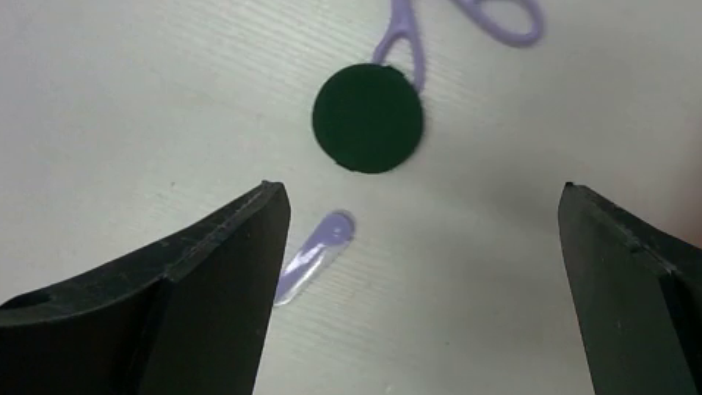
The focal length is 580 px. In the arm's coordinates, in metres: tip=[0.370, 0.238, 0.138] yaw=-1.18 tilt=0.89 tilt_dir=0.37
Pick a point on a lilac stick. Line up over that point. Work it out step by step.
Lilac stick: at (316, 257)
Spot straight below the gripper: (420, 168)
Error right in the picture ≈ -0.051 m
Error up in the picture ≈ -0.042 m
Picture right, in the arm's axes = (cos(yaw), sin(yaw)) = (cos(-1.18), sin(-1.18)) = (0.381, -0.925)
Picture up, in the arm's axes = (-sin(yaw), cos(yaw)) = (0.925, 0.381)
Move = error right × picture right + error up × picture up = -0.051 × (0.381, -0.925) + (-0.042) × (0.925, 0.381) = (-0.058, 0.031) m
Goal = tip + move = (0.370, 0.238) + (-0.058, 0.031) = (0.312, 0.269) m
Distance to move = √((-0.058)² + 0.031²) = 0.066 m
Lined up to begin with (within 0.02 m)? 0.066 ≥ 0.02, so no
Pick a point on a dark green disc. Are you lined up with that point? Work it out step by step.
Dark green disc: at (369, 120)
Spot straight below the gripper: (420, 168)
Error right in the picture ≈ -0.024 m
Error up in the picture ≈ 0.024 m
Picture right, in the arm's axes = (cos(yaw), sin(yaw)) = (cos(-1.18), sin(-1.18)) = (0.381, -0.925)
Picture up, in the arm's axes = (-sin(yaw), cos(yaw)) = (0.925, 0.381)
Move = error right × picture right + error up × picture up = -0.024 × (0.381, -0.925) + 0.024 × (0.925, 0.381) = (0.013, 0.031) m
Goal = tip + move = (0.370, 0.238) + (0.013, 0.031) = (0.383, 0.269) m
Distance to move = √(0.013² + 0.031²) = 0.034 m
Lined up (within 0.02 m)? 0.034 ≥ 0.02, so no
